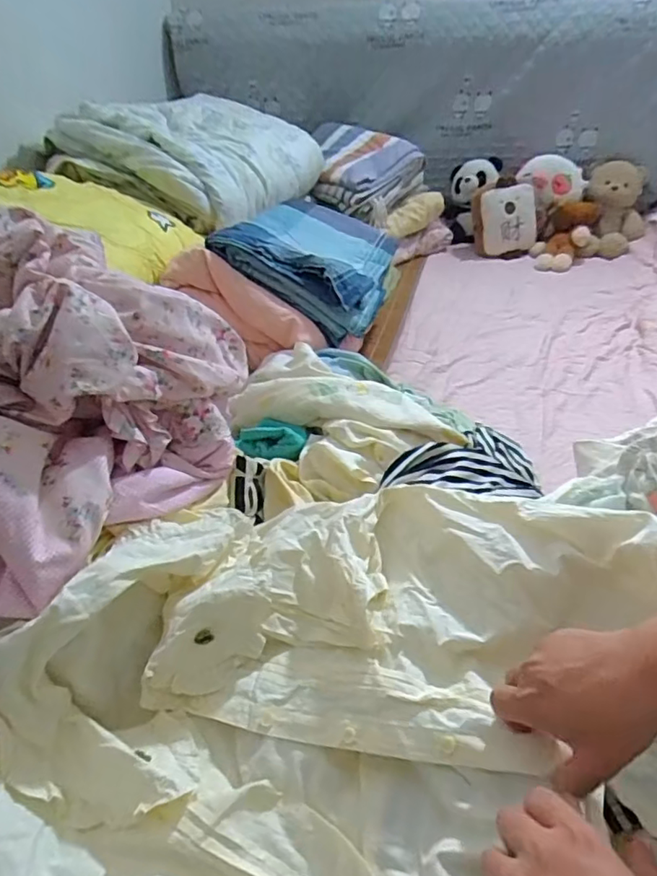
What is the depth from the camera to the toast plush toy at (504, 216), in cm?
155.9
